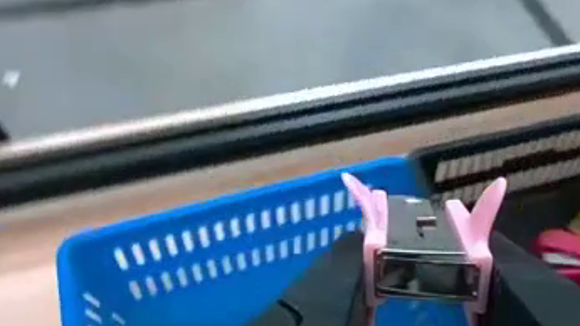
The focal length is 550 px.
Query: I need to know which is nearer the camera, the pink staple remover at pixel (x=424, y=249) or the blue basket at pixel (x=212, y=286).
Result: pink staple remover
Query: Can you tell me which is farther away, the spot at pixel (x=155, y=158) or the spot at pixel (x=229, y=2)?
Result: spot at pixel (x=229, y=2)
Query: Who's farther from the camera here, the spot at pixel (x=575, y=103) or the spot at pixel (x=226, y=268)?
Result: spot at pixel (x=575, y=103)
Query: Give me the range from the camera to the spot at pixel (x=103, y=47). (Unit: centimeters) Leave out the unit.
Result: 163.5
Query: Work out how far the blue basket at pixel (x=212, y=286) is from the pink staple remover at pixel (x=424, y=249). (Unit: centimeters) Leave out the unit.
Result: 20.1
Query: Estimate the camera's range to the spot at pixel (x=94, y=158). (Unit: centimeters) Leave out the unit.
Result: 31.7
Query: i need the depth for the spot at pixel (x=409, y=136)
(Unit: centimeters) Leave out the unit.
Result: 33.6
